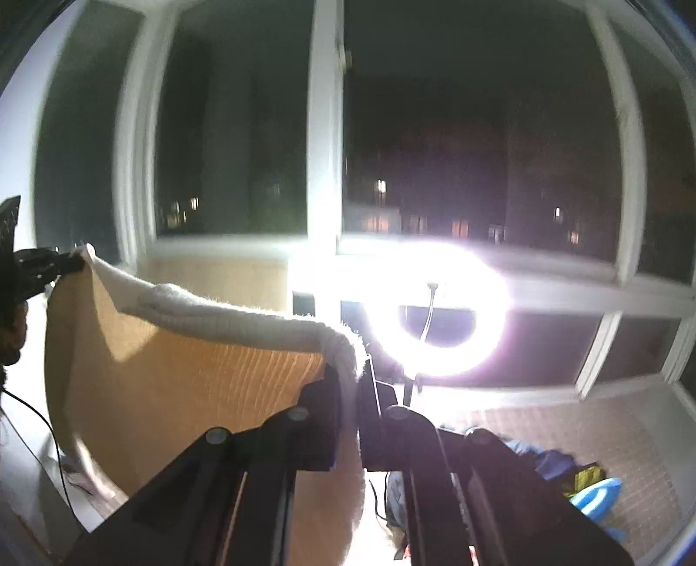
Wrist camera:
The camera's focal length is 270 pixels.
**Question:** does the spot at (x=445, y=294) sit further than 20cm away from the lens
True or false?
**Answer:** True.

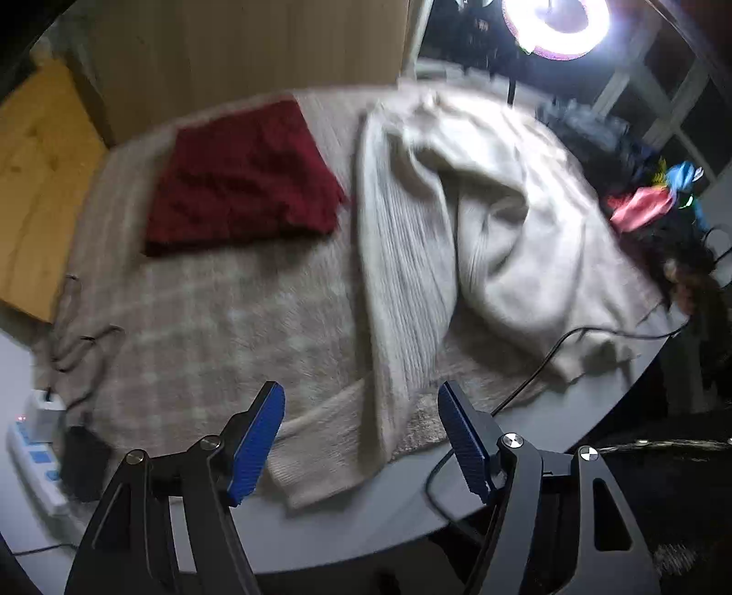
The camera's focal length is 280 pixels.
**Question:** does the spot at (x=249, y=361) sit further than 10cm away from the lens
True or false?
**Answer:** True.

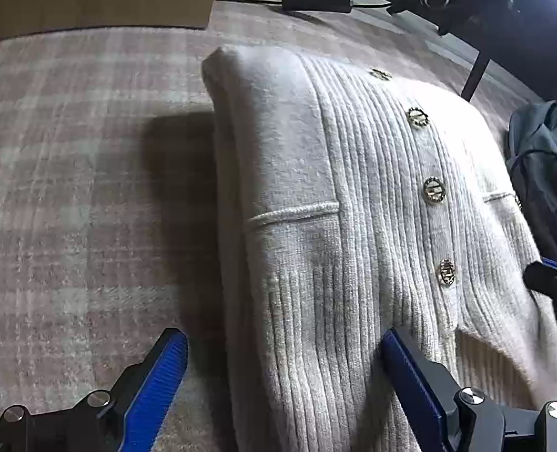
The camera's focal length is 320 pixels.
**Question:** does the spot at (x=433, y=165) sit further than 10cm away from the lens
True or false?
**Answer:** True.

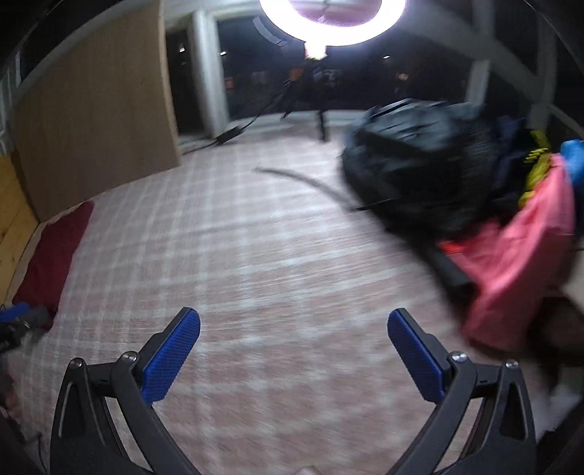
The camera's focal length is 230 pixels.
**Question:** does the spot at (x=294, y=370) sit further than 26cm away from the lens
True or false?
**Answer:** False.

